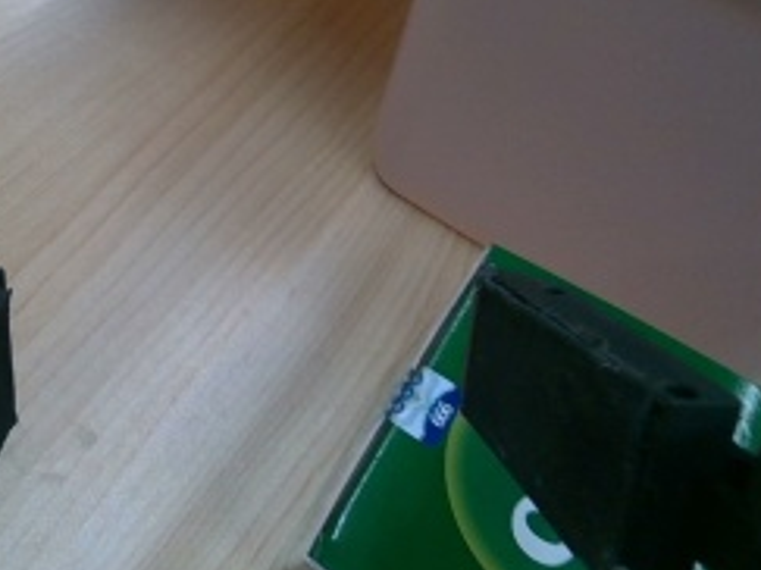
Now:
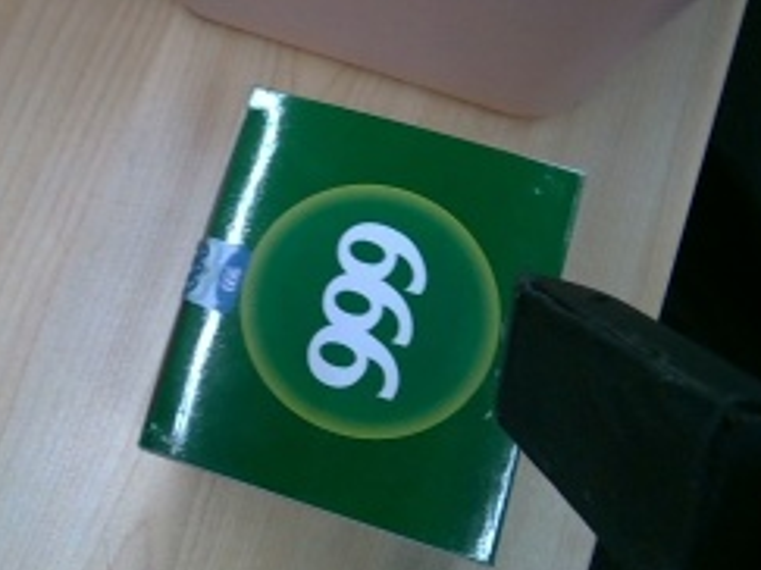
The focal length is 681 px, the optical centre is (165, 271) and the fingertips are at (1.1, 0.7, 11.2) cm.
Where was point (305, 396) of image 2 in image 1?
[506, 564]
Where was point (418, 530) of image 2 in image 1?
out of view
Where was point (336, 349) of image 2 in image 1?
[546, 522]
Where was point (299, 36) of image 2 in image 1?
[481, 230]
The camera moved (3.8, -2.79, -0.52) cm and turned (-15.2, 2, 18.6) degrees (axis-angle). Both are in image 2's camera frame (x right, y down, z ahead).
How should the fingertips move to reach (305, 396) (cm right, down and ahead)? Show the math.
In image 1: (506, 564)
Lens distortion: small
Corrected for the turn = (506, 564) rotated by (15.2, -2, -18.6) degrees = (502, 259)
Disparity in x = 502 − 305 = 197 px
Pixels from centre = 502 − 165 = 337 px
Depth = (focal length × move right − pixels from centre × move ahead) ÷ disparity = (681 × 3.8 − 337 × (-0.52)) ÷ 197 = (2587.8 − (-175.24)) ÷ 197 = 2763.04 ÷ 197 = 14.0 cm
Right of the camera = (x − centre x) × depth ÷ focal length = (305 − 165) × 14.0 ÷ 681 = 2.9 cm
Down from the camera = (y − centre y) × depth ÷ focal length = (396 − 271) × 14.0 ÷ 681 = 2.6 cm
Offset = (right, down, depth) − fingertips = (2.9, 2.6, 14.0) − (1.1, 0.7, 11.2) = (1.8, 1.9, 2.8) cm
Would the fingertips close on that exact spot? no
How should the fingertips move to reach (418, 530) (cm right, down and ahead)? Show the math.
In image 1: out of view, so can't triangulate
Estimated depth ≈ 13.4 cm
Right of the camera = (x − centre x) × depth ÷ focal length = (418 − 165) × 13.4 ÷ 681 = 5.0 cm
Down from the camera = (y − centre y) × depth ÷ focal length = (530 − 271) × 13.4 ÷ 681 = 5.1 cm
Offset = (right, down, depth) − fingertips = (5.0, 5.1, 13.4) − (1.1, 0.7, 11.2) = (3.9, 4.4, 2.2) cm
Would the fingertips close on that exact spot? no
